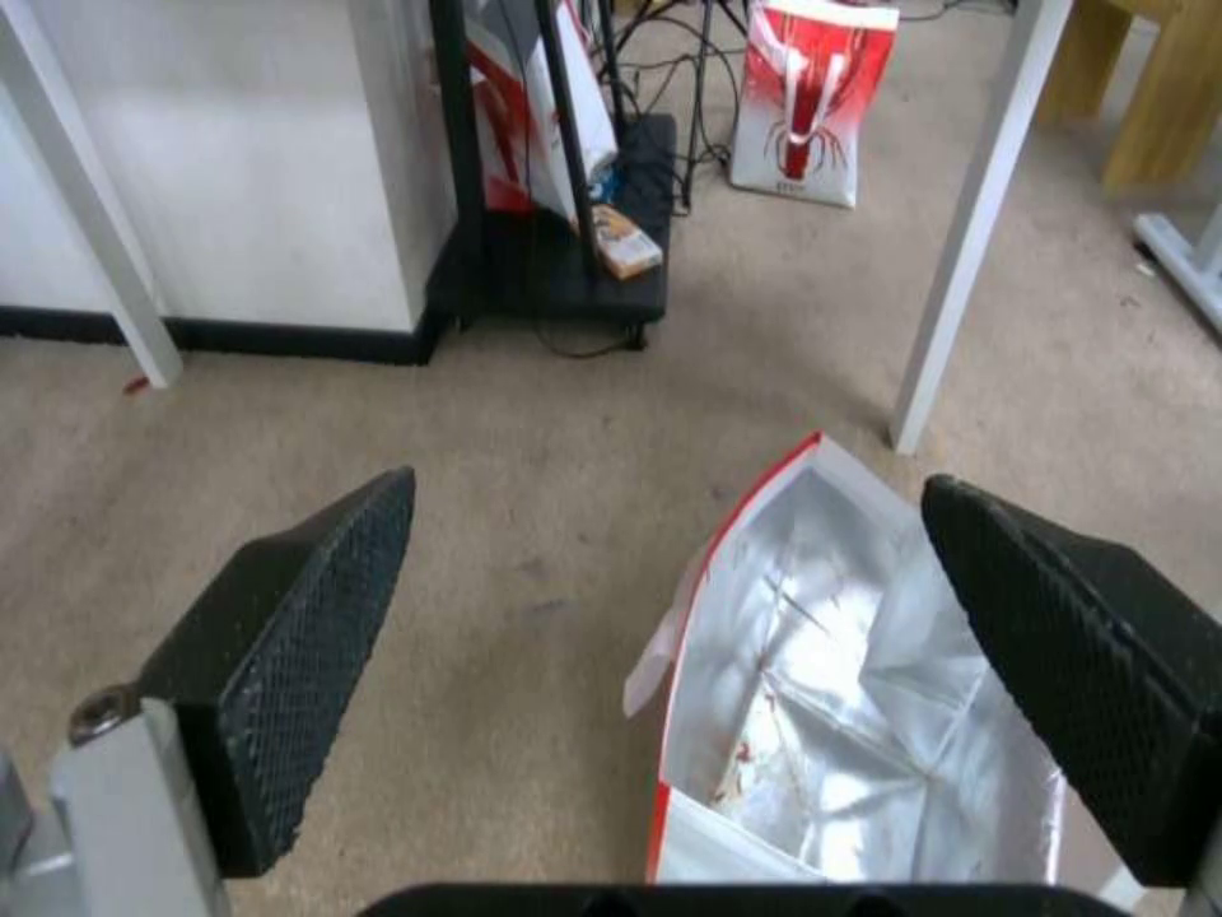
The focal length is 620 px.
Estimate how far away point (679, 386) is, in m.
1.042
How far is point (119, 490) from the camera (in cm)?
89.3
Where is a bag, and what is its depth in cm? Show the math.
Position in the image: (816, 52)
Endpoints: (744, 84), (867, 106)
Span in the image = √((867 - 744)² + (106 - 84)²) = 125 px
Actual span ≈ 26.0 cm
Depth = focal length · actual span / span in the image = 620 · 26.0 / 125 = 129.0 cm
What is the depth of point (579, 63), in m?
1.036
